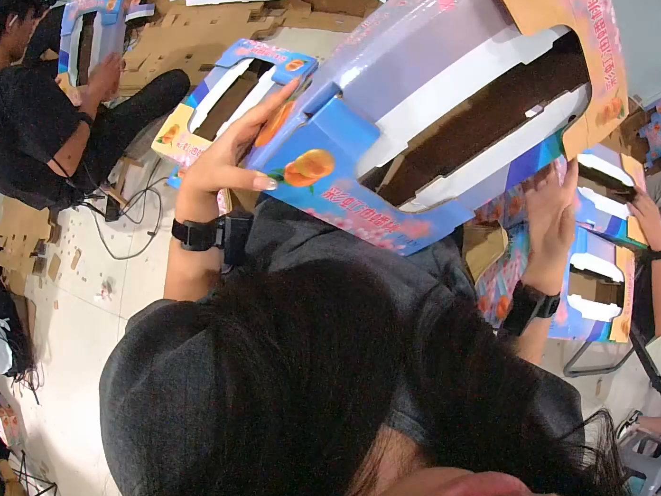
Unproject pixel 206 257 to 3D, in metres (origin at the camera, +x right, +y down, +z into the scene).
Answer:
(-0.151, 0.012, 0.330)

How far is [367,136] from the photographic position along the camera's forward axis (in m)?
0.24

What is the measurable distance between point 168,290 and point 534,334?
1.617 ft

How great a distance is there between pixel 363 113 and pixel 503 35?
5.40 inches

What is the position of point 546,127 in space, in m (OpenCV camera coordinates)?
(0.225, -0.127, 0.223)

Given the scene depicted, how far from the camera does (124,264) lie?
34.74 inches

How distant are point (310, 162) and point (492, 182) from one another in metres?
0.21

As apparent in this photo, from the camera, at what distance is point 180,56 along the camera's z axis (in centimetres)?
97.5

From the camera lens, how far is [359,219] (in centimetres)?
33.5

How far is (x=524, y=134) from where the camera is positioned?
236mm

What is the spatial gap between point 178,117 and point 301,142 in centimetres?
51.4

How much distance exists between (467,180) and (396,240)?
0.407 ft

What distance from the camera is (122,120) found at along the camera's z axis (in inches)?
34.75

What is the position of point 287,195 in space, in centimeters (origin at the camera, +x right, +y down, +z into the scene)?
(-4.3, -5.3, 28.8)

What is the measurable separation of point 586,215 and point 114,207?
147.5 cm

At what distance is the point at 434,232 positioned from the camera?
360 millimetres

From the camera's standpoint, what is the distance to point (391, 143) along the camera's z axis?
24.8 cm

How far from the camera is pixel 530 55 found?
0.523ft
